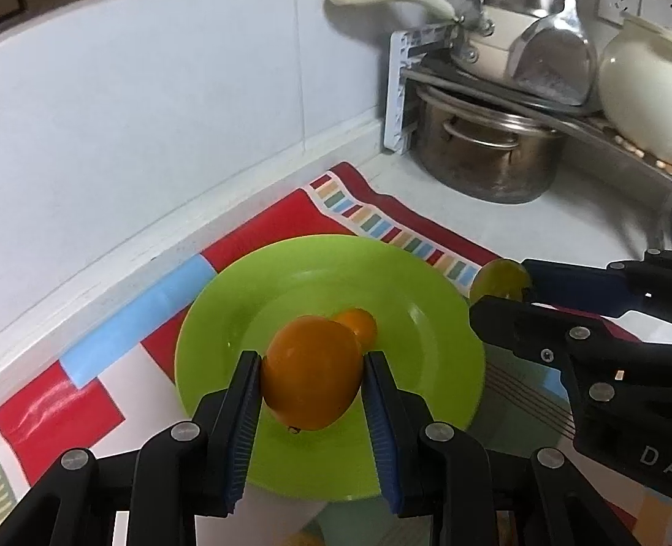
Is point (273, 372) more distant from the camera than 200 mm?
No.
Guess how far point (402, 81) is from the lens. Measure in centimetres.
40.0 cm.
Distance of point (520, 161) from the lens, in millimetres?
366 mm.
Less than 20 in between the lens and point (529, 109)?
Yes.
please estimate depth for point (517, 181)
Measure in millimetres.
387 mm.
